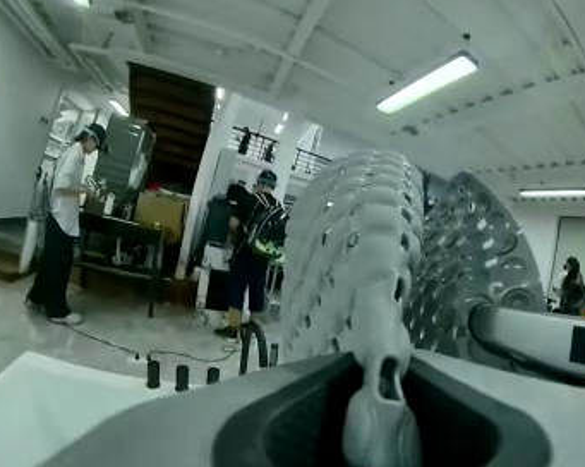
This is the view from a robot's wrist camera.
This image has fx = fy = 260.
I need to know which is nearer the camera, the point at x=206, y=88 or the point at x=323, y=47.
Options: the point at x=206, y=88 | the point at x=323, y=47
the point at x=323, y=47
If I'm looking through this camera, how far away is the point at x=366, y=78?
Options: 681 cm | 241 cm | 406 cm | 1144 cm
241 cm
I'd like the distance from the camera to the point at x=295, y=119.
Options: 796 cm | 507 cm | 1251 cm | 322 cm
322 cm
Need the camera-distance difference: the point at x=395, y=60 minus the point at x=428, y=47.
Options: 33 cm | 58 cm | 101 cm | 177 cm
33 cm
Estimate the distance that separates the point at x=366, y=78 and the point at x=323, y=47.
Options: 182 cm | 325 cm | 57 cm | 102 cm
57 cm
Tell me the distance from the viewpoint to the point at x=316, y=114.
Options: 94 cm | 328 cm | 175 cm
328 cm
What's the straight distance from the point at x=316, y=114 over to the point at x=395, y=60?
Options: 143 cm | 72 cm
143 cm
